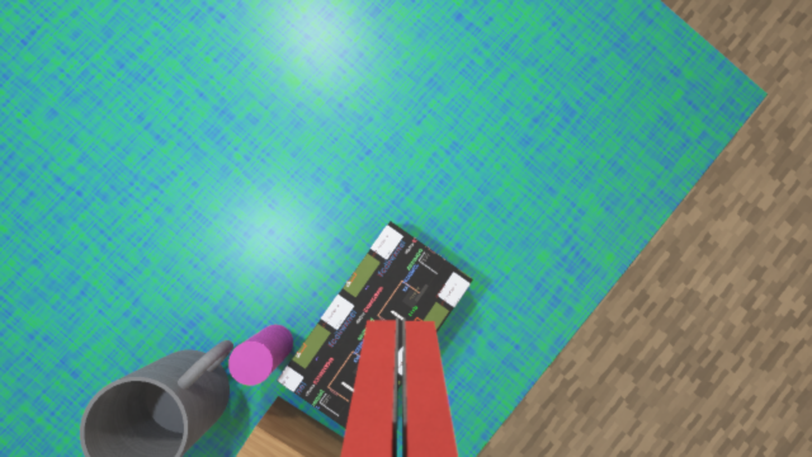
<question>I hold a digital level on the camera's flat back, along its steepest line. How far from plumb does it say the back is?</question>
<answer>86°.</answer>
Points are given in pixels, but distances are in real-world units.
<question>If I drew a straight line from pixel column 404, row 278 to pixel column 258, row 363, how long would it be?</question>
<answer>0.130 m.</answer>
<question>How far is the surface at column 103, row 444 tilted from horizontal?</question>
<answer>90°.</answer>
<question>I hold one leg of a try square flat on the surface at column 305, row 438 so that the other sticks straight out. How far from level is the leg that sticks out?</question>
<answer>0°.</answer>
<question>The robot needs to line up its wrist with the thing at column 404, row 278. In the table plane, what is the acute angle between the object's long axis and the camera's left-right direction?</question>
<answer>55°.</answer>
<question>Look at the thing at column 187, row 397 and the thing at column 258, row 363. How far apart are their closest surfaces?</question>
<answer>0.009 m.</answer>
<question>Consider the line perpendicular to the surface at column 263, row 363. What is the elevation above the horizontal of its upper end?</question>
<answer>90°.</answer>
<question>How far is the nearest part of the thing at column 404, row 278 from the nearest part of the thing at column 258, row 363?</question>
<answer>0.006 m.</answer>
